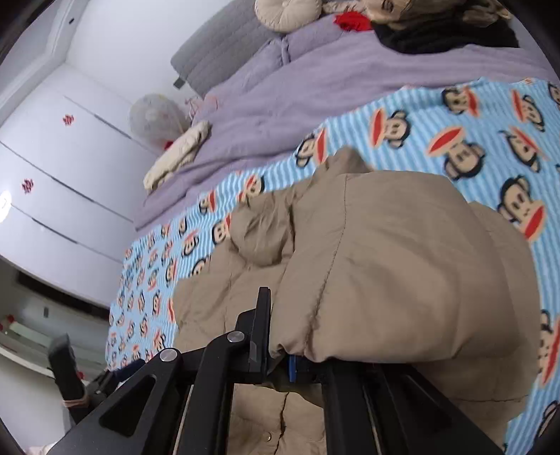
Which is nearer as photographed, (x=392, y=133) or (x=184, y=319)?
(x=392, y=133)

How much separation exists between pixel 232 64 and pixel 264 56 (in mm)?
349

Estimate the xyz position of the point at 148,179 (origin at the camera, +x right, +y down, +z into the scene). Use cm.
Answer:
(-67.6, -25.7, 96.5)

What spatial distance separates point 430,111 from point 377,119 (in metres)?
0.093

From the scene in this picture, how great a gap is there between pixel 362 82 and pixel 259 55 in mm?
965

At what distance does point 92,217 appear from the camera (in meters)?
1.308

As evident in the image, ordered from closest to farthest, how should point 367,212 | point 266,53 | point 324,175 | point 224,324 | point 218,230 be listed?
point 367,212 < point 324,175 < point 224,324 < point 218,230 < point 266,53

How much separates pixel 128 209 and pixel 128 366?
1820 millimetres

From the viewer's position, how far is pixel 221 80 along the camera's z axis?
1251 mm

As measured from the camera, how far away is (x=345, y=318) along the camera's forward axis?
0.200ft

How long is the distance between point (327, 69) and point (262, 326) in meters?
0.647

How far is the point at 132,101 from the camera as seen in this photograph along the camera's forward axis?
1632mm

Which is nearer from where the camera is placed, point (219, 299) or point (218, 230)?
point (219, 299)

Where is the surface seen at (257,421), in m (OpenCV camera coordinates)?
(-0.027, 0.239, 0.192)

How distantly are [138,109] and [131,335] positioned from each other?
1.844m

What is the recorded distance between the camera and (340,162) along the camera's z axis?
0.224m

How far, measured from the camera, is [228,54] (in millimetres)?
1090

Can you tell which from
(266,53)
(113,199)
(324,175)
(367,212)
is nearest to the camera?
(367,212)

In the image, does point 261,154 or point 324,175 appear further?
point 261,154

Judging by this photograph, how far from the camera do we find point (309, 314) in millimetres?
67

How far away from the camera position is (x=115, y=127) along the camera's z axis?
1.519 m

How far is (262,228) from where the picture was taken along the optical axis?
293mm

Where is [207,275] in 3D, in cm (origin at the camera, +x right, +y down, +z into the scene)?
(-12.3, 8.1, 34.9)
